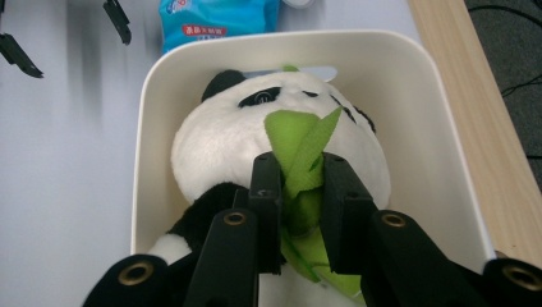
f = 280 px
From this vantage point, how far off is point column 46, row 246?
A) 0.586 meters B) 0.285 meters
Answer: B
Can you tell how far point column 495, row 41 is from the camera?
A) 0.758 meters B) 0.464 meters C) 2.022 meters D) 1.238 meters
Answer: D
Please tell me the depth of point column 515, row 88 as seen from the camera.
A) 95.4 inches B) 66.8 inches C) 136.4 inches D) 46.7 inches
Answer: D
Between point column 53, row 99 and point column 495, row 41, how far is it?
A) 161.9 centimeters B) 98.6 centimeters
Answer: A
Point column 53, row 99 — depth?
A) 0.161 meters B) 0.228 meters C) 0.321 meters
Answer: C
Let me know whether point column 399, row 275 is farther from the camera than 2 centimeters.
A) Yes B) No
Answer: A
